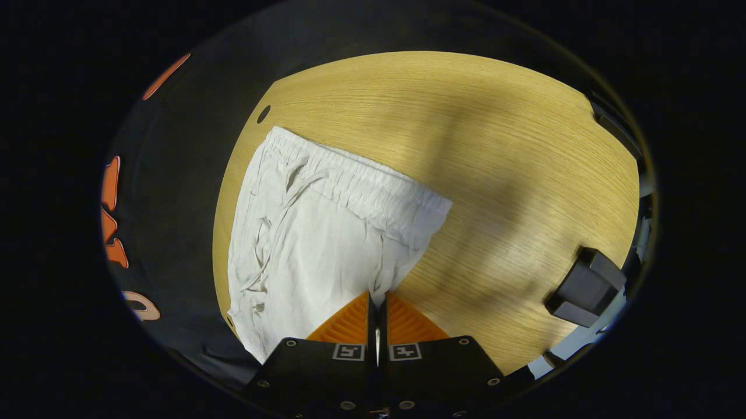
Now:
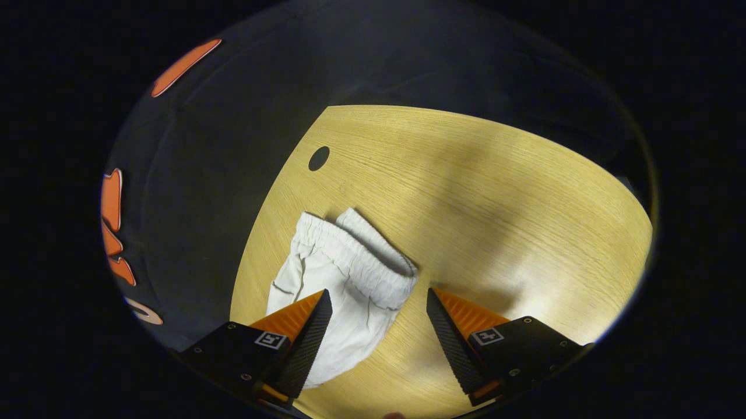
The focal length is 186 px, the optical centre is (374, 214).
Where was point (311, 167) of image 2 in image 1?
[258, 121]
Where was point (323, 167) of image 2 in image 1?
[266, 117]
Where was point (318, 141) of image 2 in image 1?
[264, 105]
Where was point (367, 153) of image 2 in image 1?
[292, 98]
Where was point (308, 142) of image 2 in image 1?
[258, 108]
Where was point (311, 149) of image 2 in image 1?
[259, 111]
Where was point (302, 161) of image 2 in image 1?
[252, 121]
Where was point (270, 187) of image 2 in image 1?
[233, 151]
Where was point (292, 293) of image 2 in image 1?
[242, 211]
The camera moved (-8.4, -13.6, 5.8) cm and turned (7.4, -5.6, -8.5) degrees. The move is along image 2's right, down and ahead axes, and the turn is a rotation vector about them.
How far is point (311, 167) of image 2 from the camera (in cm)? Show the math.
Same point in image 1: (258, 121)
Lens distortion: too large to triangulate
Estimated depth ≈ 32.8 cm
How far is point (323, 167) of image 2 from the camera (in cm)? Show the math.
Same point in image 1: (266, 117)
Lens distortion: too large to triangulate
Estimated depth ≈ 30.7 cm
